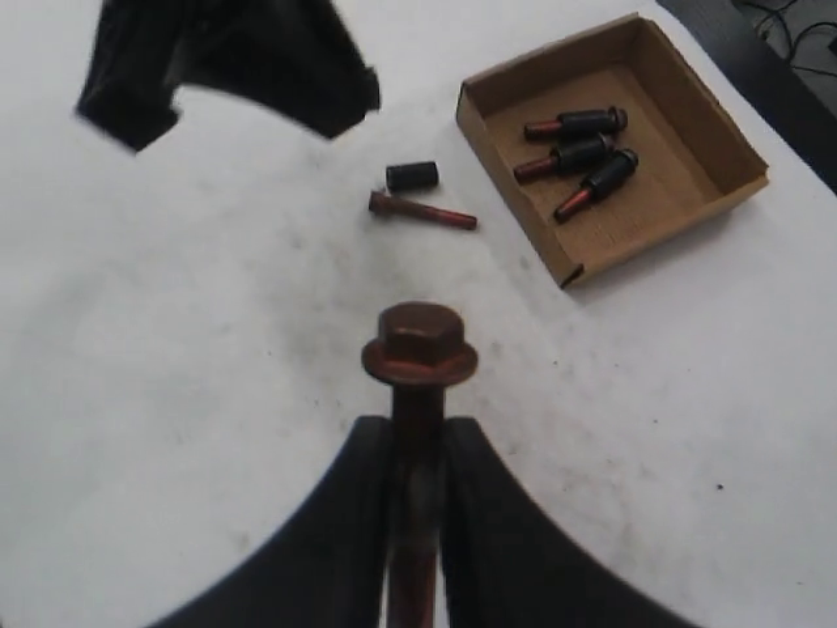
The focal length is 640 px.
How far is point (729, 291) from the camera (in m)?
0.438
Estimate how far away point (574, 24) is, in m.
0.511
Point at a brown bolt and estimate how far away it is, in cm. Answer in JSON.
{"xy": [382, 206], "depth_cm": 42.3}
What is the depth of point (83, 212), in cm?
41.5
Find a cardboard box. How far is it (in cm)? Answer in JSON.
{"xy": [701, 169], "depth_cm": 47.0}
